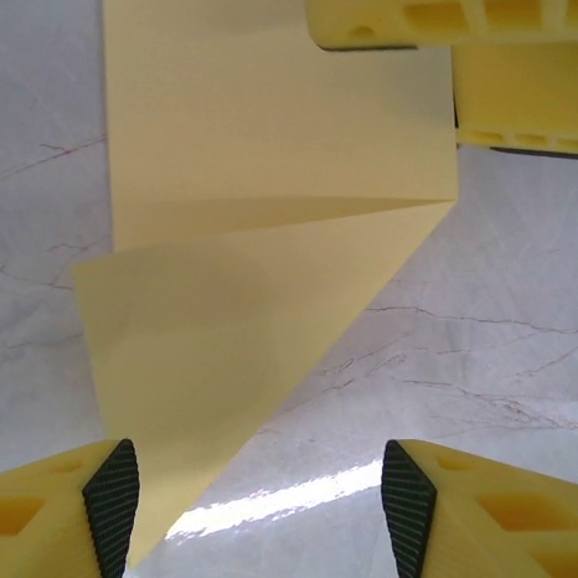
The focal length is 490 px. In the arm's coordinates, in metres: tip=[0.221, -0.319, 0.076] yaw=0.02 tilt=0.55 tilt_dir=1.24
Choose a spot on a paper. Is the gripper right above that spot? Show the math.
Paper: at (282, 169)
Where the gripper would land: (223, 415)
Offset right in the image ≈ 0.020 m
Offset up in the image ≈ 0.075 m
Image right, in the arm's axes = (cos(yaw), sin(yaw)) = (cos(0.02), sin(0.02)) = (1.000, 0.020)
Image up, in the arm's axes = (-sin(yaw), cos(yaw)) = (-0.020, 1.000)
Move = offset right × image right + offset up × image up = 0.020 × (1.000, 0.020) + 0.075 × (-0.020, 1.000) = (0.018, 0.075) m
Goal = tip + move = (0.221, -0.319) + (0.018, 0.075) = (0.239, -0.244) m
Distance to move = √(0.018² + 0.075²) = 0.077 m
Lined up (within 0.02 m)? 0.077 ≥ 0.02, so no
